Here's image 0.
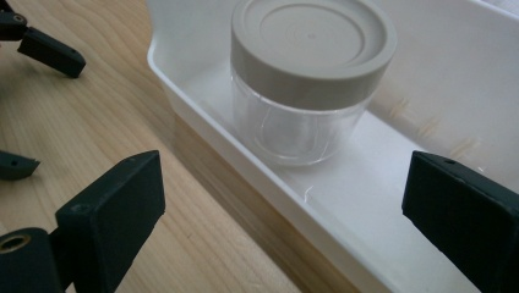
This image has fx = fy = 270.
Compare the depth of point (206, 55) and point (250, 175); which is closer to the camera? point (250, 175)
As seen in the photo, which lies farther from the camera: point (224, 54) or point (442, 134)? point (224, 54)
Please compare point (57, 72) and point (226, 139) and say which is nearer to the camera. point (226, 139)
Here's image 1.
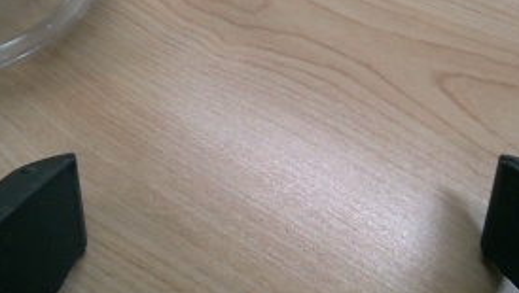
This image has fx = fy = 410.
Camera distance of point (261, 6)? 126 millimeters
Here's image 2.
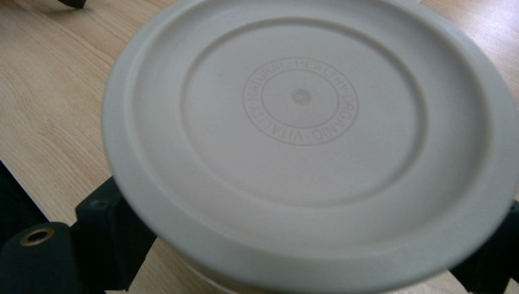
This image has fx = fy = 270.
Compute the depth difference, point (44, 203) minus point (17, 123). -26 millimeters
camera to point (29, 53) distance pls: 196 millimeters
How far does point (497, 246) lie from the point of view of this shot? 65 millimeters
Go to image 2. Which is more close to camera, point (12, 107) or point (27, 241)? point (27, 241)
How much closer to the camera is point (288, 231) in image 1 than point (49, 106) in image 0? 108 millimeters
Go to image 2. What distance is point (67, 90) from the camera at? 177 millimeters
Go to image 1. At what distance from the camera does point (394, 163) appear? 107 millimeters
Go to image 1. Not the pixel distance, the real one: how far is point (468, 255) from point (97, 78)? 107 millimeters
